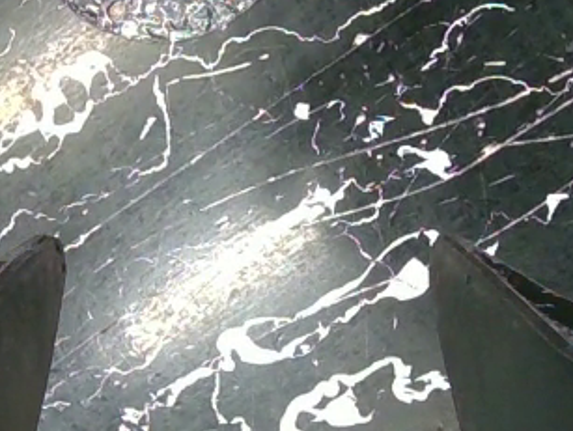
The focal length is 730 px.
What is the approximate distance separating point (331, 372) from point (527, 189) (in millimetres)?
107

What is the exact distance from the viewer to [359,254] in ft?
0.976

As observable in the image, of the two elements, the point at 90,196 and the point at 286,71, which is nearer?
the point at 286,71

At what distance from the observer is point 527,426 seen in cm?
10.2

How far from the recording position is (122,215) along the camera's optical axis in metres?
0.309

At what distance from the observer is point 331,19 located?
28.4 centimetres

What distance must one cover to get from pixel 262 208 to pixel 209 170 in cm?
2.6

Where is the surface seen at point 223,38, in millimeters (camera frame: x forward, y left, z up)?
(291, 26, 72)

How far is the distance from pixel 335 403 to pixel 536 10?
17.5 centimetres

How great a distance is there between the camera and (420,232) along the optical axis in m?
0.293

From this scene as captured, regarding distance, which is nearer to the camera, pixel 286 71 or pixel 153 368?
pixel 286 71

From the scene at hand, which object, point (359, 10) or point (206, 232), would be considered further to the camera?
point (206, 232)

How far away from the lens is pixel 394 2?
280 mm

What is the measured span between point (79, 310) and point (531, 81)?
0.209m

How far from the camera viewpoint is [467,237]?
29.0 cm

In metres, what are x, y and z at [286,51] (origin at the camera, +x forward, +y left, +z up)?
(0.289, 0.000, 0.066)

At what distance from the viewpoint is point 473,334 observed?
0.409ft

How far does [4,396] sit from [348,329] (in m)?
0.202

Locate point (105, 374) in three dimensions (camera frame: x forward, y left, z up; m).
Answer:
(0.322, 0.079, -0.069)

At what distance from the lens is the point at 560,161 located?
28.1cm

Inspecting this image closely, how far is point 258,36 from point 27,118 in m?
0.107
